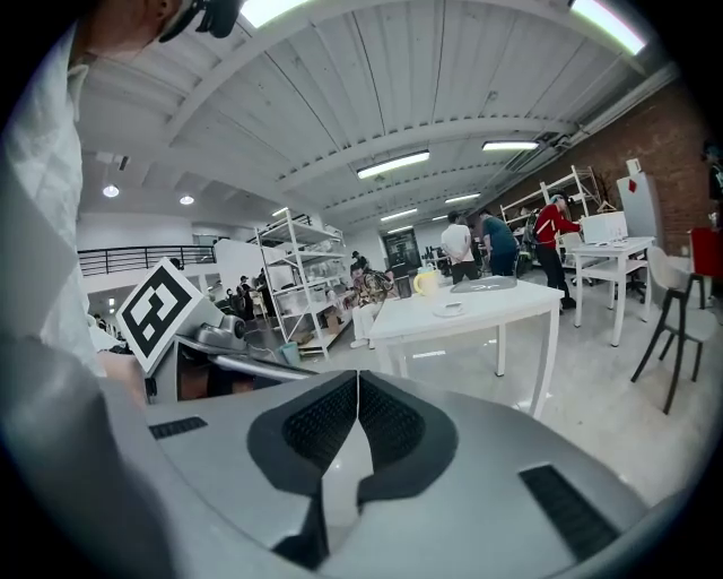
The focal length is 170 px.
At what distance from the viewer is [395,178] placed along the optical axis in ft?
11.98

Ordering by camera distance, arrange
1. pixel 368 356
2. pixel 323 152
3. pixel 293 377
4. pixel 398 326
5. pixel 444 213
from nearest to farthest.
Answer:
pixel 293 377, pixel 398 326, pixel 368 356, pixel 323 152, pixel 444 213

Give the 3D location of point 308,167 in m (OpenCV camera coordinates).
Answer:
(-0.864, -1.968, 2.449)

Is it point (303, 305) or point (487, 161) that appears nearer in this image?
point (303, 305)

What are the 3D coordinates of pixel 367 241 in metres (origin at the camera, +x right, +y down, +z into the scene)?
(0.220, -1.459, 5.456)

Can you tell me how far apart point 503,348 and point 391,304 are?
907mm

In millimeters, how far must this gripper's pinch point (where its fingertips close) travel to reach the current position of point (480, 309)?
662

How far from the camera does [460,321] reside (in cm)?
55.3

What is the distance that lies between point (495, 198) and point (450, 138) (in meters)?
4.18

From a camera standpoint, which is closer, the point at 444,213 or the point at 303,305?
the point at 303,305

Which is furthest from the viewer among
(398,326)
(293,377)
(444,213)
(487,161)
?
(444,213)

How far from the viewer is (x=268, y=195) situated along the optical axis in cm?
248.5

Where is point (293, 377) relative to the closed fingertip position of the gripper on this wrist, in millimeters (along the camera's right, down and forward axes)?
(-42, 13, 5)

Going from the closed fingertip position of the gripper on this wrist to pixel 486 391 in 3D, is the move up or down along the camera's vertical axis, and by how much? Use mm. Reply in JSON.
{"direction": "down", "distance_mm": 695}

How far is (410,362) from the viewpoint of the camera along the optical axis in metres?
1.65

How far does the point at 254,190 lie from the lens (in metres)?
2.21

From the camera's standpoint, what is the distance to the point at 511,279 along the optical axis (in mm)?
782

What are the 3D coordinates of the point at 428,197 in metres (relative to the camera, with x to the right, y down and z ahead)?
(2.228, -2.922, 5.036)

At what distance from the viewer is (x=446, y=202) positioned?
4997 millimetres

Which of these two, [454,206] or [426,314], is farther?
[454,206]

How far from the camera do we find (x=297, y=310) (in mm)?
2295

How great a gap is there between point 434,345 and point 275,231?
2.57m

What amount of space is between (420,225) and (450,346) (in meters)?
4.63

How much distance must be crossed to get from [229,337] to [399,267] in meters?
1.04

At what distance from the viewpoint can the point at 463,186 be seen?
456.5 centimetres

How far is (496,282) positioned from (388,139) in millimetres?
2558

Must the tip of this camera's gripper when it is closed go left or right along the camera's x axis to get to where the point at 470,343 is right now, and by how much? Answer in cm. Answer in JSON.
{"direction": "right", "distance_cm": 118.6}
